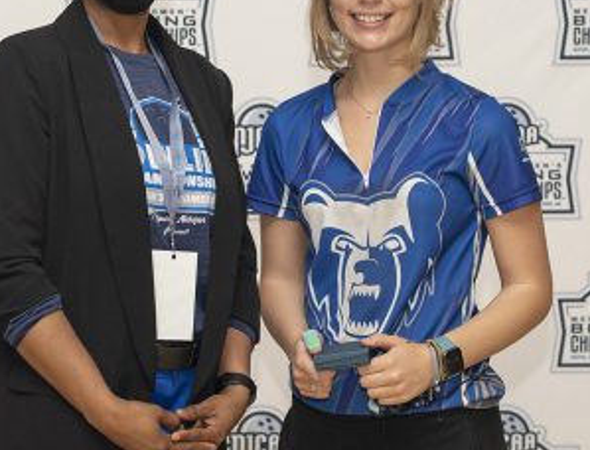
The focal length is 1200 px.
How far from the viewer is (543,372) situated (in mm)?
3117

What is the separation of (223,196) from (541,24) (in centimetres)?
142

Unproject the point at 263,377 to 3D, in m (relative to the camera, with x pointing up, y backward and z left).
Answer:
(-0.38, -3.05, 0.08)

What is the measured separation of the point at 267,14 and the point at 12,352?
1430 millimetres

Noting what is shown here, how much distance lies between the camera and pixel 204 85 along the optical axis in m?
2.01

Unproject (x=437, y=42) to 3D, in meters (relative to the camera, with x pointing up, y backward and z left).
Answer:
(0.30, -1.97, -0.23)

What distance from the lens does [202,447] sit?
1837 mm

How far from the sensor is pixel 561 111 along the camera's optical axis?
3066mm

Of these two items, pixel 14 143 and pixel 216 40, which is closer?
pixel 14 143

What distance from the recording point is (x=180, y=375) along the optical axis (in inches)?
73.5

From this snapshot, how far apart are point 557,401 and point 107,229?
170 centimetres

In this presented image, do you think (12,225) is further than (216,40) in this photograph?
No

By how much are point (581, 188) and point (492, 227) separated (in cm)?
129

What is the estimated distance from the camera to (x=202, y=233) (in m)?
1.89

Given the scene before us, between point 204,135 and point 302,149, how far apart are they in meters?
0.16

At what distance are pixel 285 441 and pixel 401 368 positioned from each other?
1.12 ft

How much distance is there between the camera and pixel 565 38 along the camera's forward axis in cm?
305

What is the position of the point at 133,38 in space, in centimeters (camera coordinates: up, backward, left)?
(31, -195, 27)

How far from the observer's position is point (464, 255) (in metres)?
1.85

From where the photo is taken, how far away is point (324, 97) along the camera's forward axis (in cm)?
195
